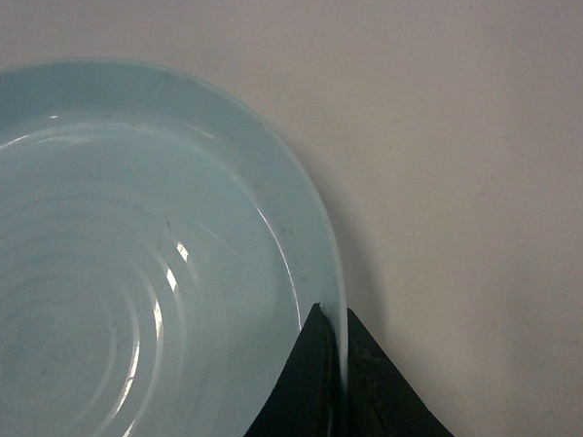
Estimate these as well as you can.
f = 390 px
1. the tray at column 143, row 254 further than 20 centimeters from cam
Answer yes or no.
no
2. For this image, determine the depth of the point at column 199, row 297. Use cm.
about 11.0 centimeters
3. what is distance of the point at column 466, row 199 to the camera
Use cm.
about 11.8 centimeters
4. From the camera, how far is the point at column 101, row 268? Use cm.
about 11.5 centimeters
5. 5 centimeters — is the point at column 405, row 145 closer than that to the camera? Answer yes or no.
no
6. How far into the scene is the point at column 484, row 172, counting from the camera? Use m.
about 0.120 meters
